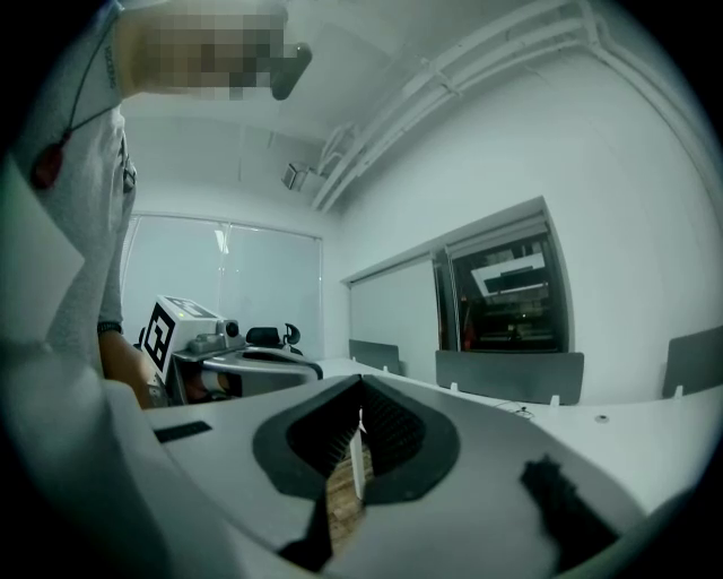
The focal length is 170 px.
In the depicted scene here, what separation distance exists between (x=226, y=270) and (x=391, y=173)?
206.1cm

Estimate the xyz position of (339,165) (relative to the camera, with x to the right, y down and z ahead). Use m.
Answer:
(-0.257, -1.300, 1.560)

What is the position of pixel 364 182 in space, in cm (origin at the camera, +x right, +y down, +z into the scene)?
(0.6, -138.9, 201.6)

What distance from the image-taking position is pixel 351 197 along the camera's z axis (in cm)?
224.3

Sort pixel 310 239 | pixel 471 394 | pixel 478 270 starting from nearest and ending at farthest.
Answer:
pixel 471 394, pixel 478 270, pixel 310 239

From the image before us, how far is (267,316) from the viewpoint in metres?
1.74

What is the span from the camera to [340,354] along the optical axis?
209.6 centimetres

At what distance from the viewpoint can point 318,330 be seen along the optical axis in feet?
6.67

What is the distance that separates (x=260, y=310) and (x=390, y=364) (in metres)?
1.47

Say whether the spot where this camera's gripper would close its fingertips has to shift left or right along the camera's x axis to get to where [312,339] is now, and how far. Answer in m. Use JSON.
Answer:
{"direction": "left", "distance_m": 0.618}

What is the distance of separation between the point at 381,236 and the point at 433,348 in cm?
113.2

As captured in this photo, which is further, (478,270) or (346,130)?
(346,130)

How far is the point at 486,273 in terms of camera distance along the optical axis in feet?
3.53

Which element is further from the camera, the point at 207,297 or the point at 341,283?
the point at 341,283

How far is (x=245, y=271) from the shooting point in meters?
1.67

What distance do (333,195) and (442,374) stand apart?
2219 millimetres

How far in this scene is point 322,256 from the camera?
220.8 cm

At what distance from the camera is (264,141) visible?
72.69 inches

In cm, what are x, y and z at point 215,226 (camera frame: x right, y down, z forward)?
(-170.5, -71.2, 152.1)

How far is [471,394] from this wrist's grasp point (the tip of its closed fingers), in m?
1.07

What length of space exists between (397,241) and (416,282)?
39.7 cm

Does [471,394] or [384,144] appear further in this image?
[384,144]

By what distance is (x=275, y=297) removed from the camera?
71.59 inches

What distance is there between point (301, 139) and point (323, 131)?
0.41m

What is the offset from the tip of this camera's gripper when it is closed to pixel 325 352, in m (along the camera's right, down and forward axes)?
(-0.461, 0.732, 1.895)

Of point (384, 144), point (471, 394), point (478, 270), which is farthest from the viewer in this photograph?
point (384, 144)

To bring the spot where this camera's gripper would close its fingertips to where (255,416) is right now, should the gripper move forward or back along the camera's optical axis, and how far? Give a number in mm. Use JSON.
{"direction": "back", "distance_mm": 55}
